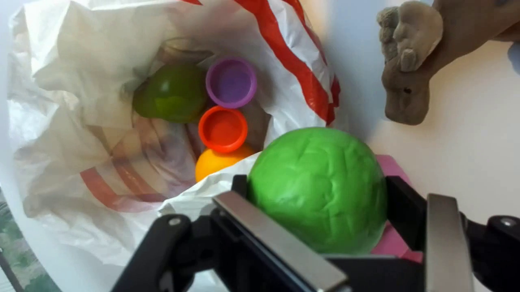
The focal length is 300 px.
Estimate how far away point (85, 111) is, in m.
0.290
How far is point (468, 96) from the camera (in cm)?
34.5
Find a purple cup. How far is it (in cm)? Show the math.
Pixel: (231, 83)
Edge pixels: (205, 83), (256, 83)
Size in pixels = 256 - 205 = 51 px
Real size ≈ 5.0 cm
Depth = focal length × real size / size in pixels = 300 × 5.0 / 51 = 29.4 cm
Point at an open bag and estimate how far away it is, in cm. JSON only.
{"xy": [81, 134], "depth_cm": 30.6}
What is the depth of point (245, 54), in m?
0.305
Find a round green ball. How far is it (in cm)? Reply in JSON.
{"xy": [317, 162], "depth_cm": 13.3}
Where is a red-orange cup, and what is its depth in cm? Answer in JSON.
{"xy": [222, 129], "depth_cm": 31.6}
